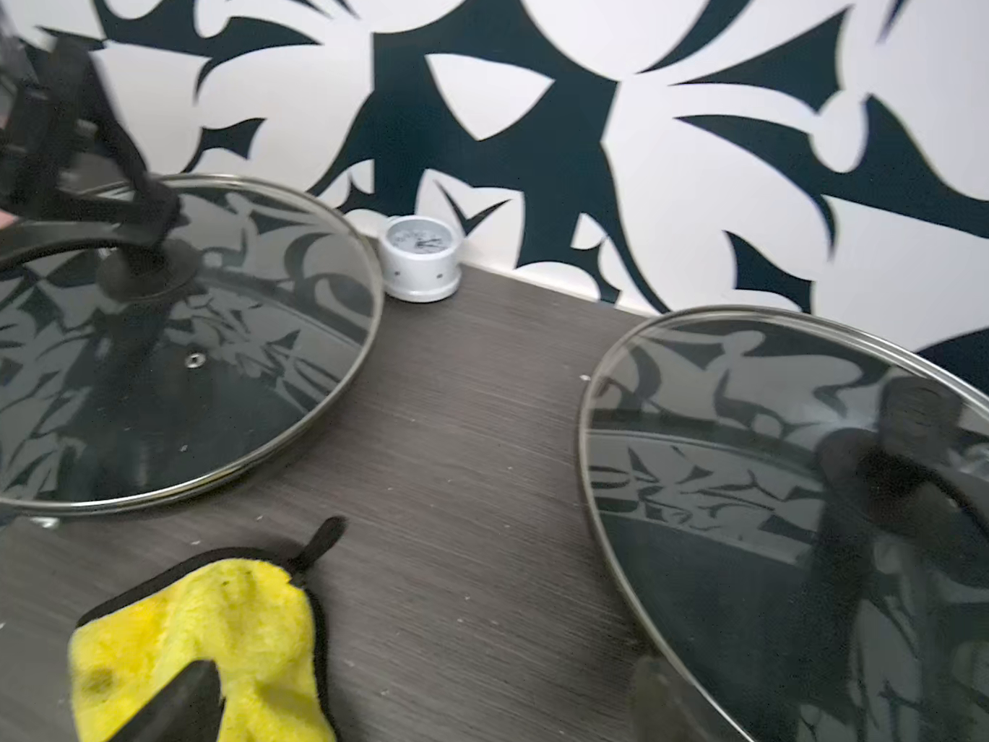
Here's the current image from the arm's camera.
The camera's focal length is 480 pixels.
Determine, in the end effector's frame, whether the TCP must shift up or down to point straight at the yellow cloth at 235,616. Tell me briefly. Go down.
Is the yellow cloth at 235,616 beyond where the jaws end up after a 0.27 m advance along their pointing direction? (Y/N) N
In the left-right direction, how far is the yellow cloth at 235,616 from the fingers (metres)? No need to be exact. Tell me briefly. Probably 0.12 m left.
